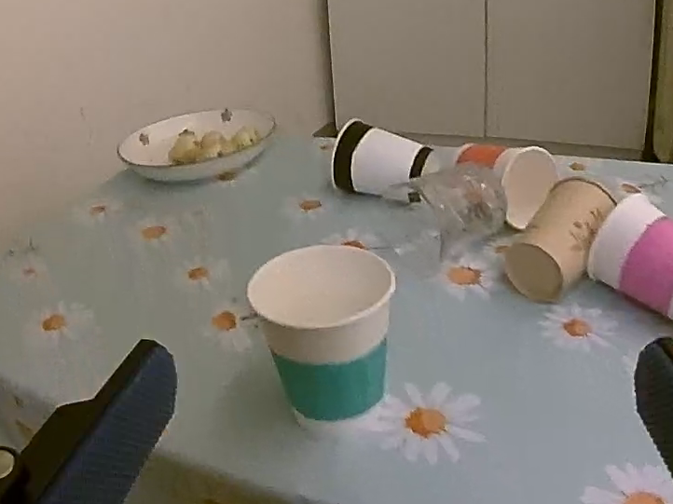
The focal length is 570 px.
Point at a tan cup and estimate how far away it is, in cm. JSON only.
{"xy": [545, 262], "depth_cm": 39.2}
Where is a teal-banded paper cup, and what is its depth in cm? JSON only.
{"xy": [322, 300], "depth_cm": 30.5}
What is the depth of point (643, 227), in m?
0.376
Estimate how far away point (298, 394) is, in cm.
28.9
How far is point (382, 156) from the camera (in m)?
0.552
